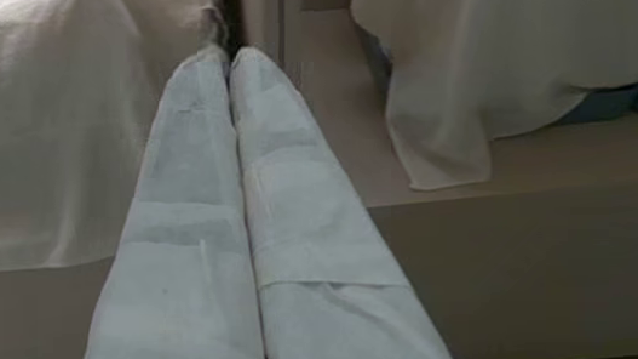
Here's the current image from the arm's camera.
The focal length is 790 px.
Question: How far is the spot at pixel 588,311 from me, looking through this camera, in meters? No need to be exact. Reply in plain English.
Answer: From where the picture was taken, the spot at pixel 588,311 is about 1.08m away.

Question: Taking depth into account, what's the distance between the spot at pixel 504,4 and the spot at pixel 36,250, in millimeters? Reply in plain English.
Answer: As the crow flies, the spot at pixel 504,4 to the spot at pixel 36,250 is 529mm.

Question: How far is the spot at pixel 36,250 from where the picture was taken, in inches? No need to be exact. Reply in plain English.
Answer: From the lens, the spot at pixel 36,250 is about 31in away.

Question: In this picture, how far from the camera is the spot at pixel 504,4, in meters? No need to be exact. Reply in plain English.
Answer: The camera sees the spot at pixel 504,4 at a depth of 0.80m.

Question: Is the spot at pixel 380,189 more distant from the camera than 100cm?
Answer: no

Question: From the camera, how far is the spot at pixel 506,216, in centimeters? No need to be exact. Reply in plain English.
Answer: The camera sees the spot at pixel 506,216 at a depth of 90cm.

